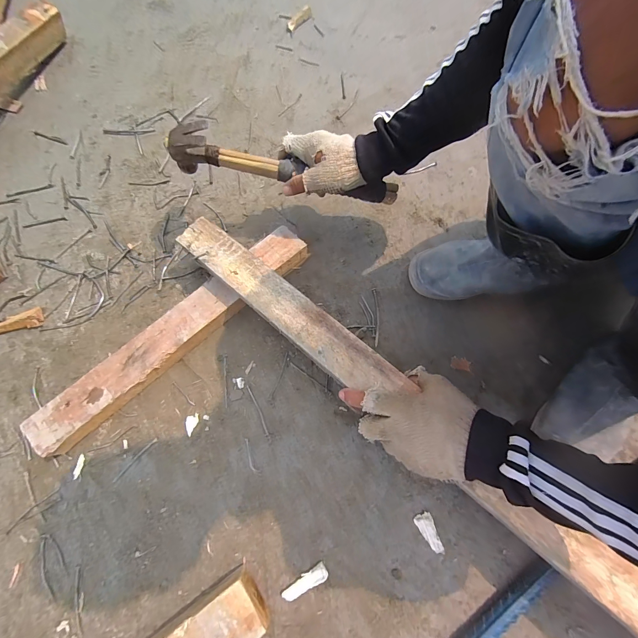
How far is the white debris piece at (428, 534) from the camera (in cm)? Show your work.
Edge pixels: (419, 513), (441, 554)
Actual span ≈ 6.2 cm
Apparent span = √((441 - 419)² + (554 - 513)²) = 47 px
Focal length ≈ 310 px
Distance from the camera = focal length · actual span / apparent span = 310 · 6.2 / 47 = 40.9 cm
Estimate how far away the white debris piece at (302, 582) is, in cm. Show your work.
Edge pixels: (283, 598), (326, 569)
Actual span ≈ 6.7 cm
Apparent span = √((326 - 283)² + (598 - 569)²) = 52 px
Distance from the camera = focal length · actual span / apparent span = 310 · 6.7 / 52 = 39.9 cm
